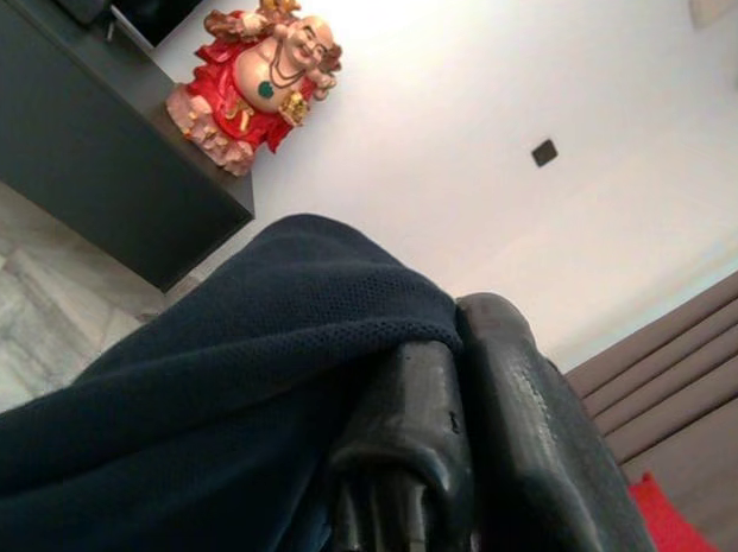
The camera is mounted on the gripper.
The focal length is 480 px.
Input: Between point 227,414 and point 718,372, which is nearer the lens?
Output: point 227,414
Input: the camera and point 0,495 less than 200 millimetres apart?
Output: yes
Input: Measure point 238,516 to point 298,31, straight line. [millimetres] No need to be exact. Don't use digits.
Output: one thousand two hundred ninety-one millimetres
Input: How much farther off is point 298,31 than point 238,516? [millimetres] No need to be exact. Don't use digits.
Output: one thousand one hundred six millimetres
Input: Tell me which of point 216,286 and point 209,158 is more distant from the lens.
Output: point 209,158
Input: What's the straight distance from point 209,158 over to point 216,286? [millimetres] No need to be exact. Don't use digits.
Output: one thousand two hundred fourteen millimetres
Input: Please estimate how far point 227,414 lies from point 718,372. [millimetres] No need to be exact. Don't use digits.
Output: one thousand three hundred sixty-three millimetres
